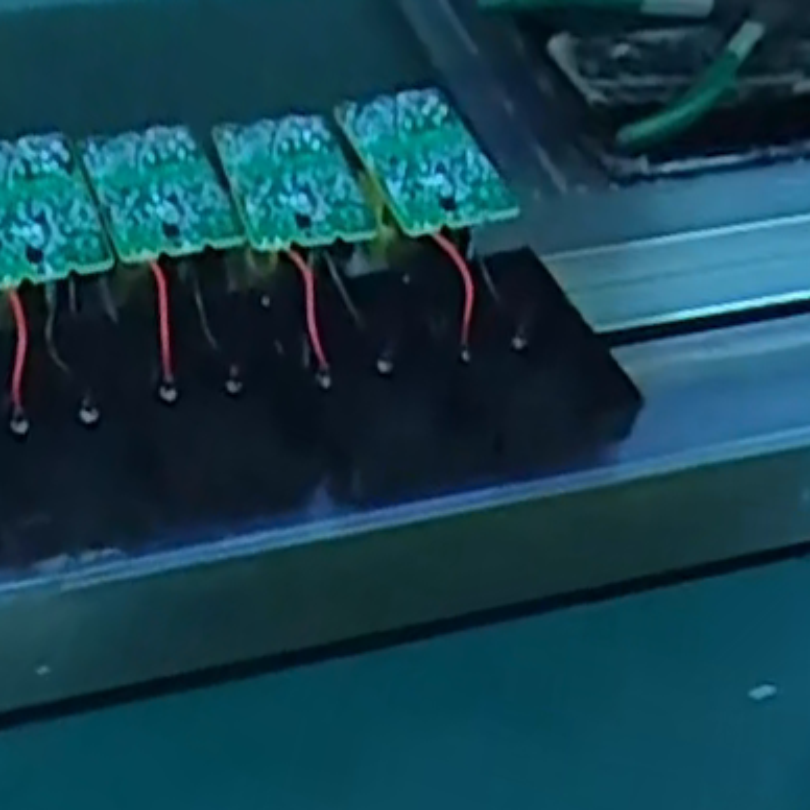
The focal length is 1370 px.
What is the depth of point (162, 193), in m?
0.408
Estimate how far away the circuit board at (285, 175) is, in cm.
41.2
